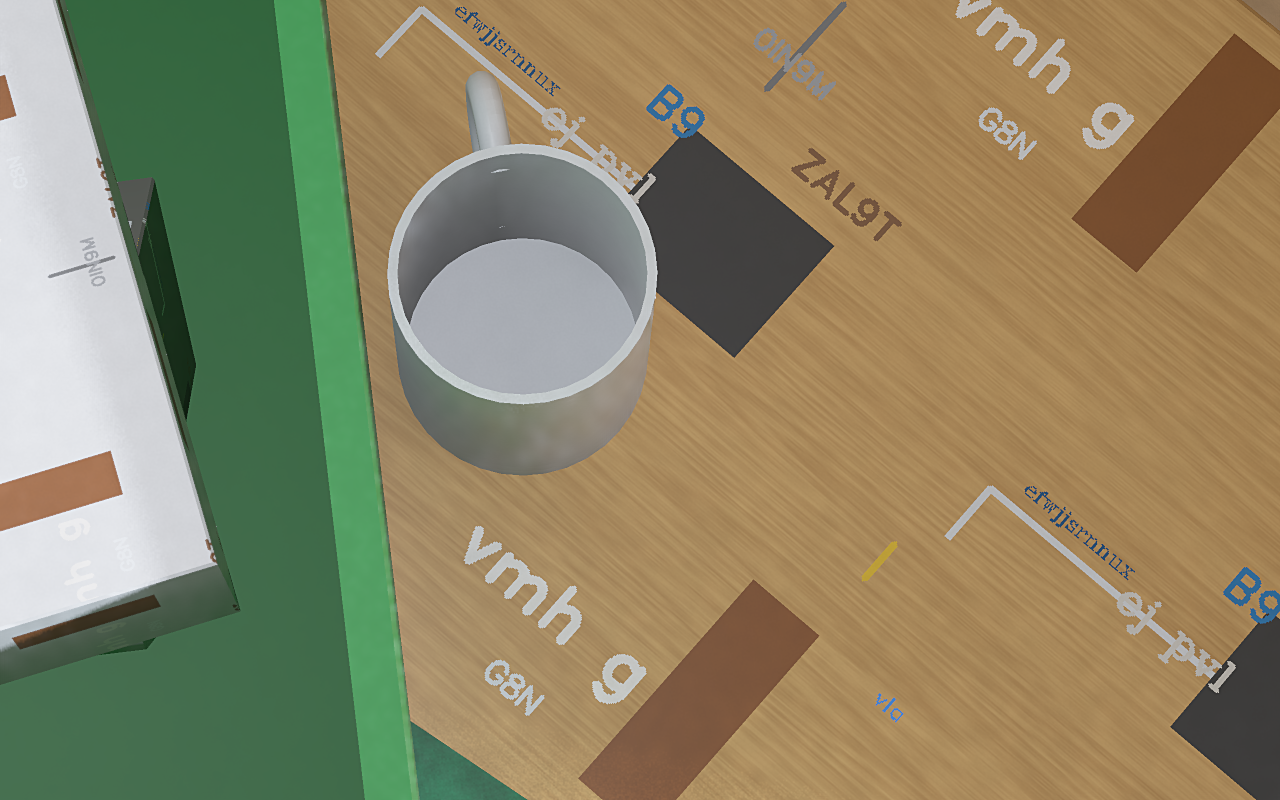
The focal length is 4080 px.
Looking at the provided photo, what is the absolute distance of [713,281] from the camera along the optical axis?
4.359ft

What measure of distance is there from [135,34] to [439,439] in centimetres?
17.0

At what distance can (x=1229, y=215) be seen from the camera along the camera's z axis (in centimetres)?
133.9

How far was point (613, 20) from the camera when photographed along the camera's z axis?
1.349 meters

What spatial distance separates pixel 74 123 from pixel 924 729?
1.136ft

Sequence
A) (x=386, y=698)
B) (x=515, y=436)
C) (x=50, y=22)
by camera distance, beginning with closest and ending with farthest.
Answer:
(x=386, y=698), (x=50, y=22), (x=515, y=436)

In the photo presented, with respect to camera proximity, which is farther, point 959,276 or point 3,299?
point 959,276

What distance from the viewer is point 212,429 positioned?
1.308 m

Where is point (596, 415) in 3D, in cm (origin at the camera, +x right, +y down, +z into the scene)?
(-1.3, 0.5, 126.2)

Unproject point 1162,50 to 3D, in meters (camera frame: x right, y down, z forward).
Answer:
(0.173, -0.116, 1.352)

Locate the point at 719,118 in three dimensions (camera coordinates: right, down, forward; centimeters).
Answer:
(2.6, -9.3, 134.2)

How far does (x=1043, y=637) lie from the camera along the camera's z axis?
130.4 cm

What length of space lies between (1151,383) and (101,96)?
0.355 metres

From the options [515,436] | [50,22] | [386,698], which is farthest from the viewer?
[515,436]

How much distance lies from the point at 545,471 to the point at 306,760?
120 millimetres

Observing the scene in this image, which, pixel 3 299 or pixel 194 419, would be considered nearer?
pixel 3 299

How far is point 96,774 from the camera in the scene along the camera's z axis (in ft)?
4.203

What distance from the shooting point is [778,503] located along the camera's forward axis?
4.305ft

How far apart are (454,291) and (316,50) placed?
22.0cm

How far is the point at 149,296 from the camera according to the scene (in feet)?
3.845

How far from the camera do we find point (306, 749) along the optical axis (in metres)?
1.285

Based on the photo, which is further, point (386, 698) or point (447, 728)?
point (447, 728)

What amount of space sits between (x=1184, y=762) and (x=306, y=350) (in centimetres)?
31.0
